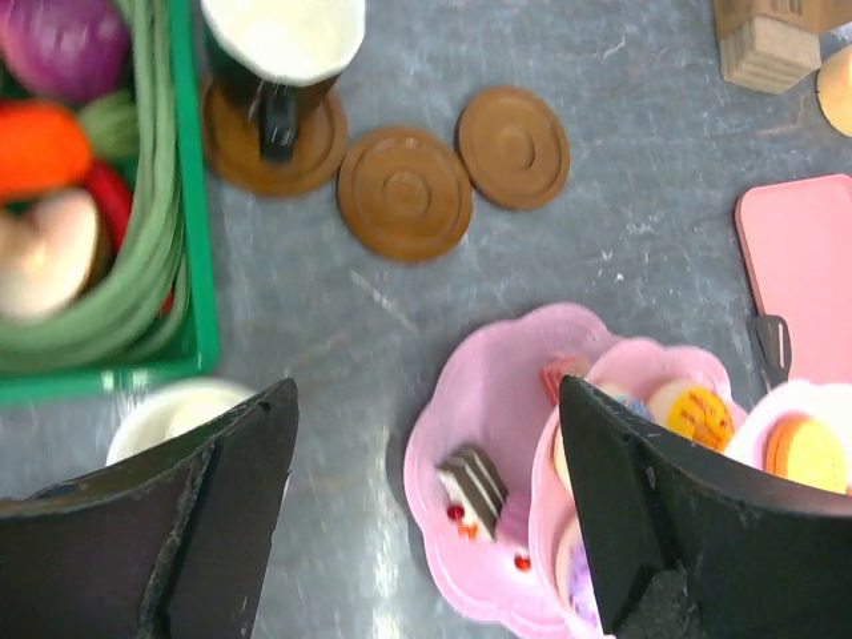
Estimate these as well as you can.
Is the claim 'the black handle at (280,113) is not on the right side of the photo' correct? yes
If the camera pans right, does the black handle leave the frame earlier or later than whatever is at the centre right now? earlier
